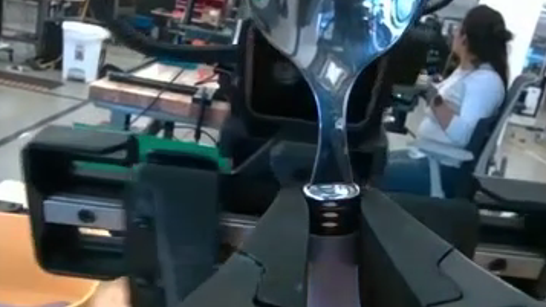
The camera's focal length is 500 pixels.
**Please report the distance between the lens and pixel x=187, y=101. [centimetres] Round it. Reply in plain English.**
Depth: 157 cm.

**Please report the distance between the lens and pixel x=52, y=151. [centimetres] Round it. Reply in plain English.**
Depth: 16 cm.

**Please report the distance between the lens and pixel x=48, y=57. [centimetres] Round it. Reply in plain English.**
Depth: 516 cm.

